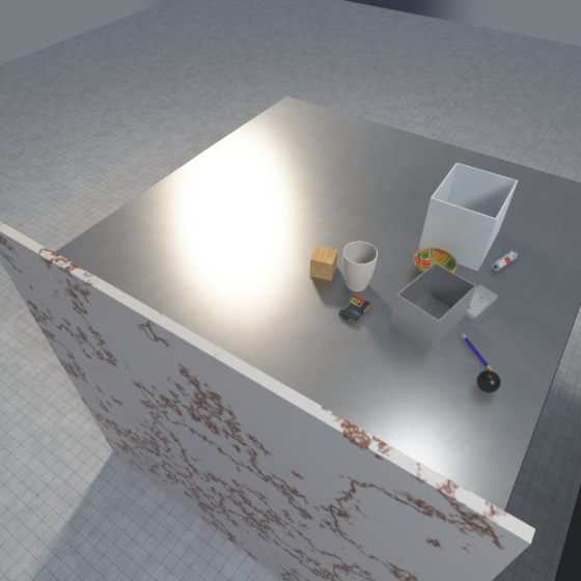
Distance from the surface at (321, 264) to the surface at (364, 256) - 100 millimetres
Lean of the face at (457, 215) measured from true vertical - 0 deg
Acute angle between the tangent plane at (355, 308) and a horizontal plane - 1 deg
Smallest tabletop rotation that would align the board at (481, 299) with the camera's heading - 49 deg
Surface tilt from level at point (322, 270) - 90 deg
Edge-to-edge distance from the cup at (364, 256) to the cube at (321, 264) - 24 millimetres
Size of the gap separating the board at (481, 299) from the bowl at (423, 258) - 58 millimetres
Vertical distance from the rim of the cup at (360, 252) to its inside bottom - 91 millimetres
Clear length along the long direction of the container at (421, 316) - 130 millimetres
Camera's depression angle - 46 deg
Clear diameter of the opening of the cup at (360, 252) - 72 millimetres
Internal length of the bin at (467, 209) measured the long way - 167 millimetres
